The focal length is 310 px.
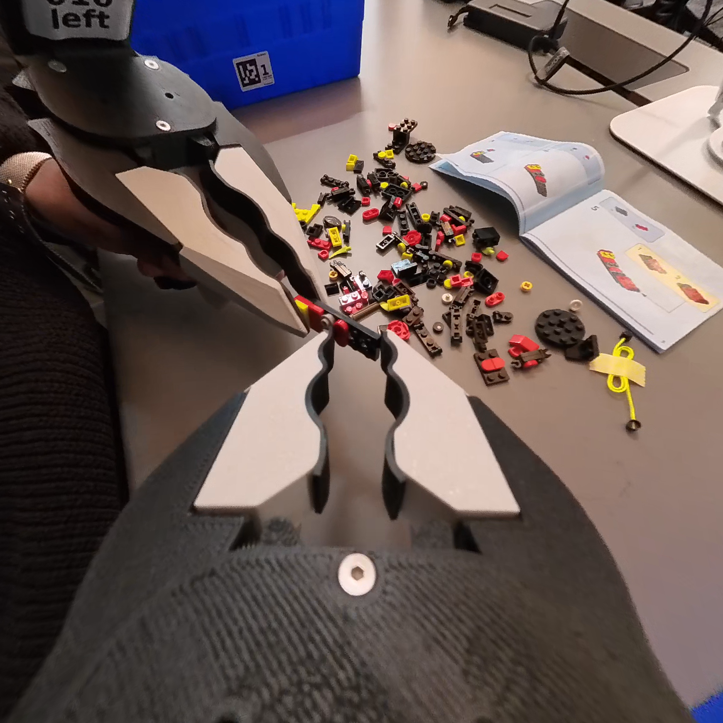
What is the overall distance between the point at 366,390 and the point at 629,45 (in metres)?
0.592

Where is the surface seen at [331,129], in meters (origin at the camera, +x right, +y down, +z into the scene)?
(-0.033, -0.263, 0.350)

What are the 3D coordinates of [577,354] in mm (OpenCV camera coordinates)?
(151, -5, 218)

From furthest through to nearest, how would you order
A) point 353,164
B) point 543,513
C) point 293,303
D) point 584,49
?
point 584,49, point 353,164, point 293,303, point 543,513

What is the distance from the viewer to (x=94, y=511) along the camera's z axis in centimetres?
16.1

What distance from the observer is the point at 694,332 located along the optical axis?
0.224m

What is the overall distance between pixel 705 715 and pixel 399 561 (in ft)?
0.677

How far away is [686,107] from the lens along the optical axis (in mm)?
338

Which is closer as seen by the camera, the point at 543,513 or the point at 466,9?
the point at 543,513

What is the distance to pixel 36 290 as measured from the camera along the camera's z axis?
0.195m

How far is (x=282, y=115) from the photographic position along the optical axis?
0.364m

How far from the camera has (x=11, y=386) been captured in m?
0.157

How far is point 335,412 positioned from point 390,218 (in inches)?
7.27

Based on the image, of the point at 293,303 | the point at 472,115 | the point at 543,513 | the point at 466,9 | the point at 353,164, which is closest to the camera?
the point at 543,513

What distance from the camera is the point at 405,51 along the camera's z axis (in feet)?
1.387

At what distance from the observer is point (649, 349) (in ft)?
0.723

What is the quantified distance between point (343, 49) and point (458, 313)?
0.371 meters

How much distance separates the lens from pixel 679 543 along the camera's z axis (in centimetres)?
17.0

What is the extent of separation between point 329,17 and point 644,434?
1.596 feet

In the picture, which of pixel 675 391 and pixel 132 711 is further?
pixel 675 391

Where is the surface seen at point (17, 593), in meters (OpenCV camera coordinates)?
(-0.148, 0.099, 0.133)

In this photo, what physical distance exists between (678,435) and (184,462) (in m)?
0.268

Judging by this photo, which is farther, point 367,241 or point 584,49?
point 584,49
